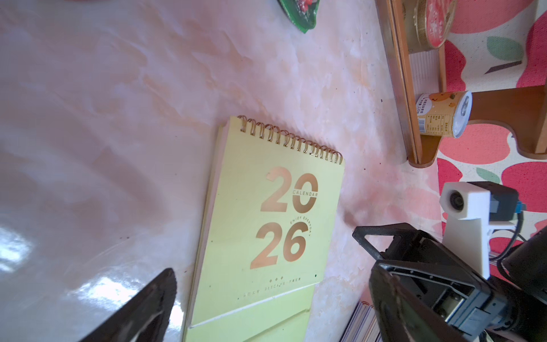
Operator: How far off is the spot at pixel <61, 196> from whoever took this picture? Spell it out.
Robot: Nine centimetres.
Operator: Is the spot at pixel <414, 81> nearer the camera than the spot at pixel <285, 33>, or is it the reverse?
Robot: The spot at pixel <285, 33>.
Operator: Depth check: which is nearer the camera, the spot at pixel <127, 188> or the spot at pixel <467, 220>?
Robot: The spot at pixel <127, 188>.
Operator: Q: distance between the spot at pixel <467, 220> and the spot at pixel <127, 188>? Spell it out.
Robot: Twenty-nine centimetres.
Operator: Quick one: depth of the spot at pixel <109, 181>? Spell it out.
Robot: Ten centimetres.
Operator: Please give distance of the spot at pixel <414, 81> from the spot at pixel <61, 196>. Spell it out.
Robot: Forty-six centimetres.
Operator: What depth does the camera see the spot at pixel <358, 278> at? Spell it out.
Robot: Thirty-two centimetres.
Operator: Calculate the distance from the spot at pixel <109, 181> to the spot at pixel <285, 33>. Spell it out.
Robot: Sixteen centimetres.
